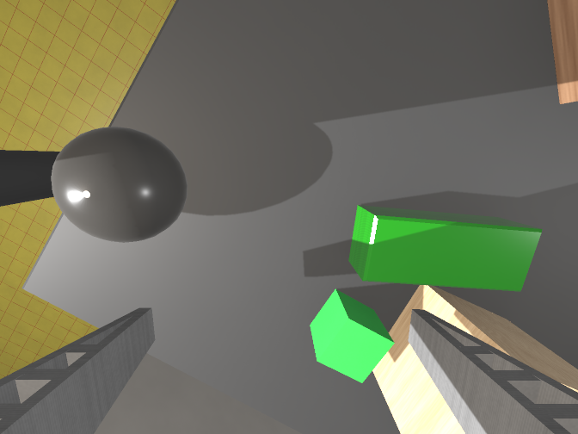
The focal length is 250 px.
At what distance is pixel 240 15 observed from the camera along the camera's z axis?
104 mm

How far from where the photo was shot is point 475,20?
109mm

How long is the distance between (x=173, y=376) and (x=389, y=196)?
18.83 inches

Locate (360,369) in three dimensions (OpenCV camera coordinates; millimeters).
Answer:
(33, 71, 116)

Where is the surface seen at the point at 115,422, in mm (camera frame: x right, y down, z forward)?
(-227, 269, 324)

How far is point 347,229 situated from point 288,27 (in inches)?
3.64

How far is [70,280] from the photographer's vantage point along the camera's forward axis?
0.415ft

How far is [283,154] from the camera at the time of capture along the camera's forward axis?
117mm

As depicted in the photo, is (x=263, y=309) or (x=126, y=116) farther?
(x=263, y=309)

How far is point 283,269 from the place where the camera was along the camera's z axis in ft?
0.428

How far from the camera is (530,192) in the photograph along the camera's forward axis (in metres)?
0.127

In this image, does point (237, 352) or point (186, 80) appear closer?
point (186, 80)

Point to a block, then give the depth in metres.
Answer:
(349,337), 0.112 metres

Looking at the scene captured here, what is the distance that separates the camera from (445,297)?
12.4cm

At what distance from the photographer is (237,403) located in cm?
45.5

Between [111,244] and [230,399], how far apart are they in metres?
0.458

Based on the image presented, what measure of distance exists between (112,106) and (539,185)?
0.950 m

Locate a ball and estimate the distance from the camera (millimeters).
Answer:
(119, 184), 77 millimeters
